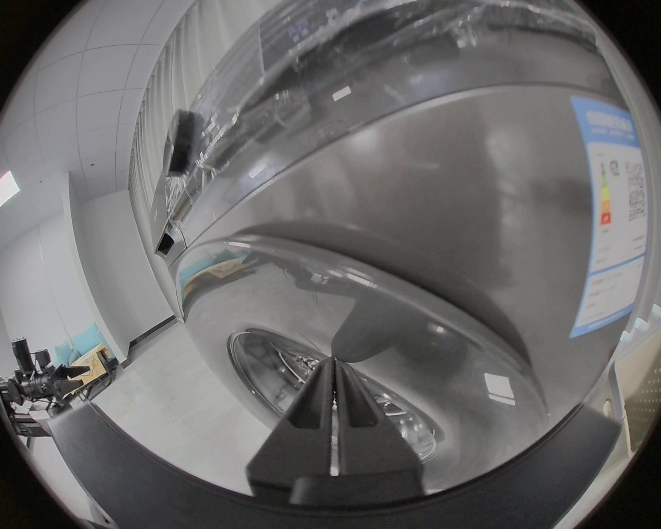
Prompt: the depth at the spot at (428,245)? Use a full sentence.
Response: The camera depth at the spot at (428,245) is 6.6cm.

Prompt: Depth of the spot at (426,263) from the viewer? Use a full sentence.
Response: From where the picture was taken, the spot at (426,263) is about 6.9cm away.

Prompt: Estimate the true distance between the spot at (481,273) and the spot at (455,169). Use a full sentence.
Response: The estimated distance from the spot at (455,169) to the spot at (481,273) is 4.1cm.

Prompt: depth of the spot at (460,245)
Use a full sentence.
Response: The distance from the camera to the spot at (460,245) is 5.9cm.

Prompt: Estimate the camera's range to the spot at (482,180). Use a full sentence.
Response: The depth of the spot at (482,180) is 4.6cm.

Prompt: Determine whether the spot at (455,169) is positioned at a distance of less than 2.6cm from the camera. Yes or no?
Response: No.

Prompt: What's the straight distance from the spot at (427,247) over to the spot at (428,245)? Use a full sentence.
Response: A straight line from the spot at (427,247) to the spot at (428,245) would be 0.1cm long.

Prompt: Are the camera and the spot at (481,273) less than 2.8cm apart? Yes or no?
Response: No.

